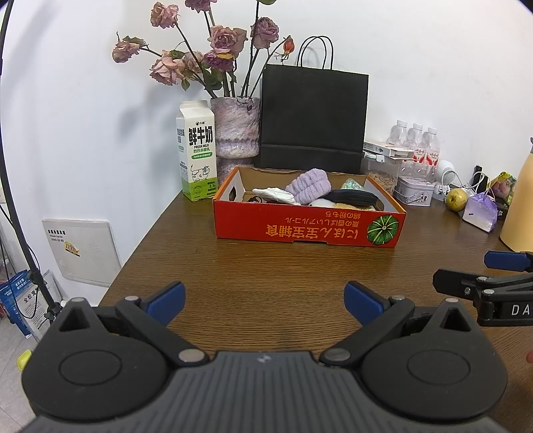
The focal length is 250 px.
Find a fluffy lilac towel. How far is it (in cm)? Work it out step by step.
Pixel: (311, 185)
Edges: (301, 174), (315, 199)
Size in the image = √((315 - 301)² + (199 - 174)²) = 29 px
Real size ≈ 5.7 cm
Distance = focal length × real size / size in the image = 250 × 5.7 / 29 = 49.1 cm
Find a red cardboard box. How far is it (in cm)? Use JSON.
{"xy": [239, 218], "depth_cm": 40.0}
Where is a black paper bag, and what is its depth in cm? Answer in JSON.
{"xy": [313, 118], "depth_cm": 54.7}
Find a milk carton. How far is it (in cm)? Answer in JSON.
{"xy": [195, 121], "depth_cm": 49.6}
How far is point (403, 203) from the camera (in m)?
0.618
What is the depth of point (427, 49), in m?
0.517
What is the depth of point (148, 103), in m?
0.618
